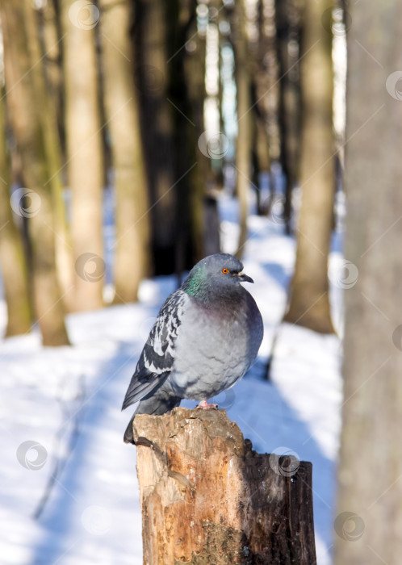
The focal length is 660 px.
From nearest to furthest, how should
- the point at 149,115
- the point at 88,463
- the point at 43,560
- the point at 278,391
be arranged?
the point at 43,560, the point at 88,463, the point at 278,391, the point at 149,115

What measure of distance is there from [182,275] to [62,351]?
3603 millimetres

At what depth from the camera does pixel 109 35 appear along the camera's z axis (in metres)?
9.80

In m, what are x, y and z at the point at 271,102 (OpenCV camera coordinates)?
(3.13, -8.00, 29.08)

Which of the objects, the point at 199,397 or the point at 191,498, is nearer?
the point at 191,498

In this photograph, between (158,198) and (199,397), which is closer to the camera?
(199,397)

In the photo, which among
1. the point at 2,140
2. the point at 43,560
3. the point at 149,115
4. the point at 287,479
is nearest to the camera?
the point at 287,479

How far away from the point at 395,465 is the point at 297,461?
1.06m

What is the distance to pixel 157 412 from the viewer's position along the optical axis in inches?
141

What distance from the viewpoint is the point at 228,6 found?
58.3 ft

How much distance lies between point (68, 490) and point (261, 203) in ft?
56.7

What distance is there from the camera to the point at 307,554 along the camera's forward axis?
250cm

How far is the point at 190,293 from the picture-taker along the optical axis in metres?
3.24

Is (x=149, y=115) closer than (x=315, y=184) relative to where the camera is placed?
No

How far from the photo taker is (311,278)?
9094 mm

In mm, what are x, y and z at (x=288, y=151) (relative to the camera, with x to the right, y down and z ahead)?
(2433, -3643, 18203)

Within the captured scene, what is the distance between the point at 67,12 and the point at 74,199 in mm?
2622

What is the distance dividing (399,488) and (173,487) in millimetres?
1243

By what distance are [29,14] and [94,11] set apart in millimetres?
1267

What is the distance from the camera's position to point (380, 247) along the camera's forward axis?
1.42 metres

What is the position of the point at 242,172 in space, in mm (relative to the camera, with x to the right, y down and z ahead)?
(876, -2321, 13805)

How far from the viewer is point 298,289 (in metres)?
9.20

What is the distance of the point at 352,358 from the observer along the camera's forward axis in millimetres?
1483
